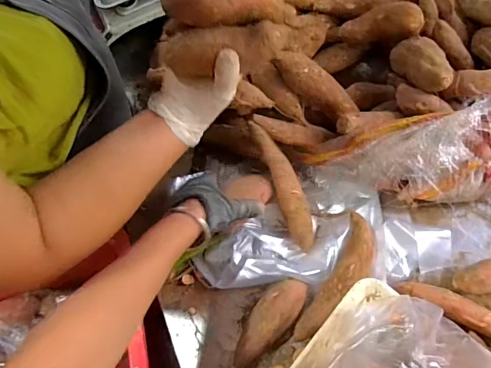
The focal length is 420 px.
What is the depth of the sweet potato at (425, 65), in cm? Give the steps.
Opposite edges: (397, 44), (451, 84)
True span ≈ 9.5 cm
Span in pixels = sqrt((451 - 397)^2 + (84 - 44)^2) = 67 px
Distance = focal length * true span / span in pixels = 420 * 9.5 / 67 = 59.6 cm
